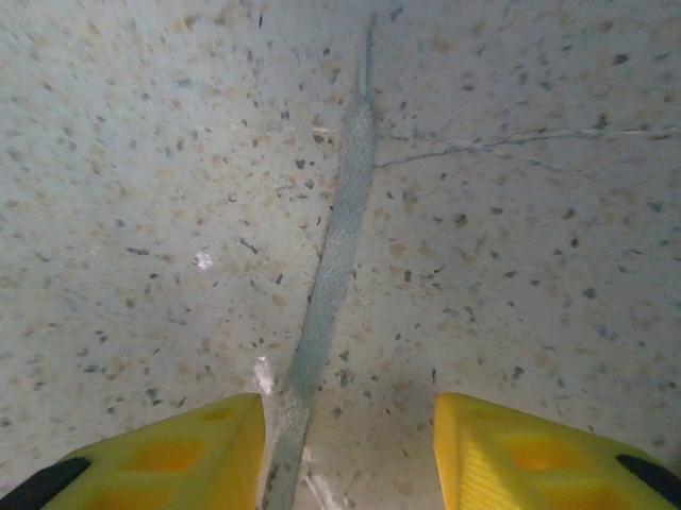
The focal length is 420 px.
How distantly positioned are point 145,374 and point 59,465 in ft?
0.203

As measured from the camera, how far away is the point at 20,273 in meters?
0.129

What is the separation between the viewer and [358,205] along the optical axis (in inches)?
4.36

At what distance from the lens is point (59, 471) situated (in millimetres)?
61

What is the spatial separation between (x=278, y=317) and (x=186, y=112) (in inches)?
2.53

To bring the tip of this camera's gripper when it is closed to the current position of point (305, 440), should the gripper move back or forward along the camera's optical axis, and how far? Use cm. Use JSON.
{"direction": "forward", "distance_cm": 2.2}

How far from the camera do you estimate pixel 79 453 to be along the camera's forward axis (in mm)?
66

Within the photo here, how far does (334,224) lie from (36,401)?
10.9 centimetres

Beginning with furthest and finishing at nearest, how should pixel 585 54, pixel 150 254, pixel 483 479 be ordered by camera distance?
pixel 150 254
pixel 585 54
pixel 483 479

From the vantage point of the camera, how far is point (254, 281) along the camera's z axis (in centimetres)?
11.6

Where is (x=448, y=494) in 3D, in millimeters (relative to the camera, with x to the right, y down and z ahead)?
(21, 47, 82)

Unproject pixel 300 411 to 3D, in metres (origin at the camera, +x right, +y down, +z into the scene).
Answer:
(-0.011, 0.042, 0.115)

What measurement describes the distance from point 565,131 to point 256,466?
106 millimetres

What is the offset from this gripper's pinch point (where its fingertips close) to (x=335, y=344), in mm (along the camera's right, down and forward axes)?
(-3, -11, 20)

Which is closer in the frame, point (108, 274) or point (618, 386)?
point (618, 386)

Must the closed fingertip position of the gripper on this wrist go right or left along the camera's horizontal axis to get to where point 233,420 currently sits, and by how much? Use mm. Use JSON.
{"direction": "left", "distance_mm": 21}

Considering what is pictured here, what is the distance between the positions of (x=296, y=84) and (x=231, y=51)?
22 mm

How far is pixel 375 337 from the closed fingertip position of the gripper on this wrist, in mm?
24

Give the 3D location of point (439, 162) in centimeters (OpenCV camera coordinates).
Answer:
(2.5, -2.5, 10.7)

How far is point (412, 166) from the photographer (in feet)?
0.356

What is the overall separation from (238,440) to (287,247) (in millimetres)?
54

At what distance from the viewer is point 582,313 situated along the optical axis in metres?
0.102

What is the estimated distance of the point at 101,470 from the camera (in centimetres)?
6.1

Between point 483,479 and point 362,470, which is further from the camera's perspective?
point 362,470

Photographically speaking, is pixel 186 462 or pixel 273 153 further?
pixel 273 153

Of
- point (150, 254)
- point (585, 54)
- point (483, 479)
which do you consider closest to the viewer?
point (483, 479)

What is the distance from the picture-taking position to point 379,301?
110mm
